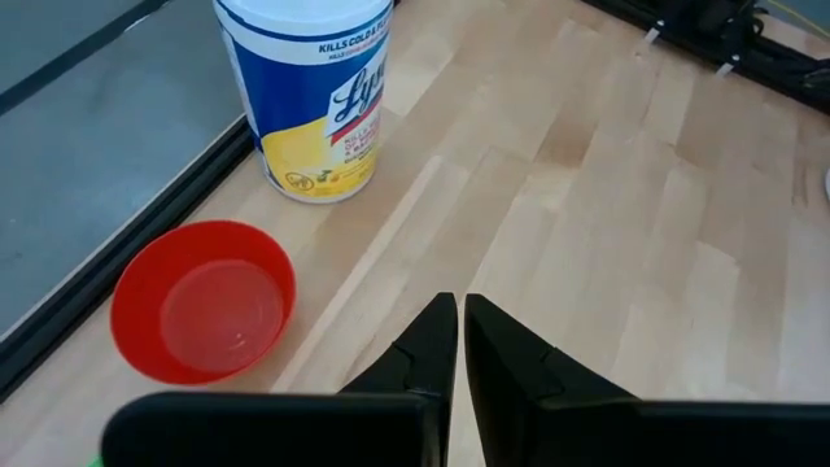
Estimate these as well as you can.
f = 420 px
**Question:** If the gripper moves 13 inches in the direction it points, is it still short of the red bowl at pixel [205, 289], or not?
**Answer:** No.

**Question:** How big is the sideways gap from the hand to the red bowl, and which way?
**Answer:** That's 7 inches to the left.

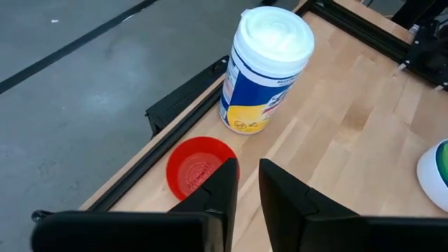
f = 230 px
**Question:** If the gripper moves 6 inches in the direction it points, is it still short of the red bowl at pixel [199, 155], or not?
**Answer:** Yes.

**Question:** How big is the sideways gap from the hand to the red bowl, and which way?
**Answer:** That's 2 inches to the left.

